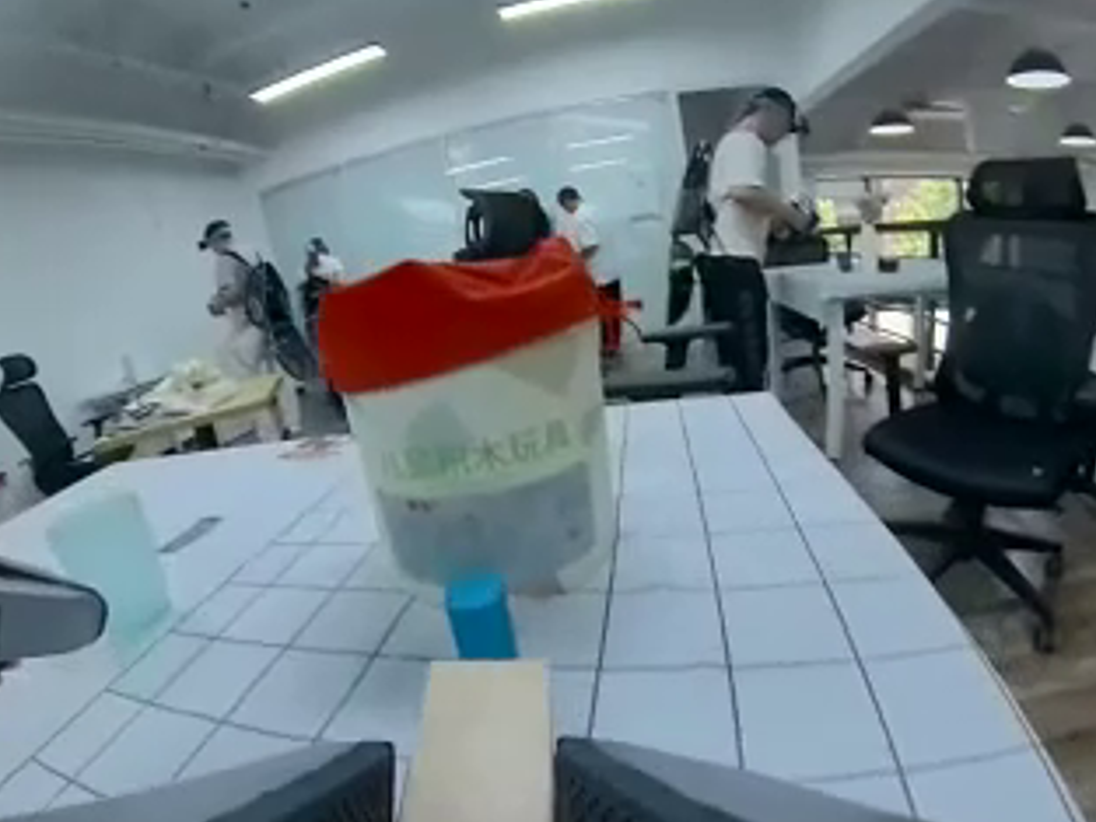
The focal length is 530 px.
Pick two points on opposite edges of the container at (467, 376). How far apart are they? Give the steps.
Real size ~ 15.1 cm
Opposite edges: (358, 443), (601, 408)
Size in the image = sqrt((601 - 358)**2 + (443 - 408)**2) = 246 px
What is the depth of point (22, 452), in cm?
286.0
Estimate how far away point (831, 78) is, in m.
2.919
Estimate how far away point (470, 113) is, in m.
4.248
